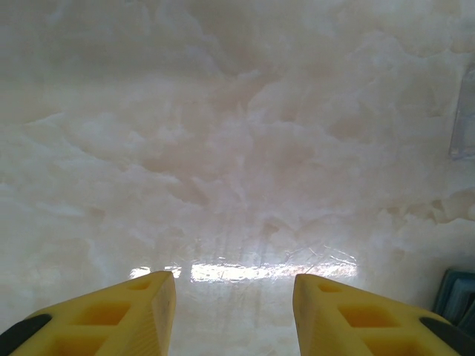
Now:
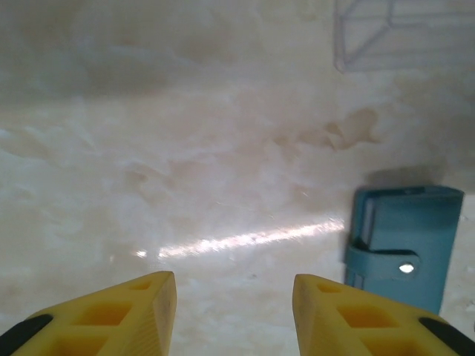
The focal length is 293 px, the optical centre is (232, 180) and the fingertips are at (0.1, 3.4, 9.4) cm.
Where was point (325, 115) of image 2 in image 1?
[433, 193]
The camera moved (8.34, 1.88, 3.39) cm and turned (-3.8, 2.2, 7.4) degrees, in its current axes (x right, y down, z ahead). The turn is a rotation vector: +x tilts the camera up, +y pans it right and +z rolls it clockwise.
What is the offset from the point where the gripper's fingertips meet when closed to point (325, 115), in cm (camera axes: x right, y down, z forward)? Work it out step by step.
In image 1: (433, 193)
Lens distortion: small
Without the rotation = (433, 193) rotated by (3.8, -2.2, -7.4) degrees = (416, 149)
Disparity in x = 416 - 325 = 91 px
Pixels from centre = 416 - 232 = 184 px
Depth = (focal length * move right - pixels from centre * move ahead) / disparity = (293 * 8.34 - 184 * 3.39) / 91 = (2443.62 - 623.76) / 91 = 1819.86 / 91 = 20.0 cm
Right of the camera = (x - centre x) * depth / focal length = (325 - 232) * 20.0 / 293 = 6.3 cm
Down from the camera = (y - centre y) * depth / focal length = (115 - 180) * 20.0 / 293 = -4.4 cm
Offset = (right, down, depth) - fingertips = (6.3, -4.4, 20.0) - (0.1, 3.4, 9.4) = (6.2, -7.8, 10.6) cm
Would closing now pinch that exact spot? no
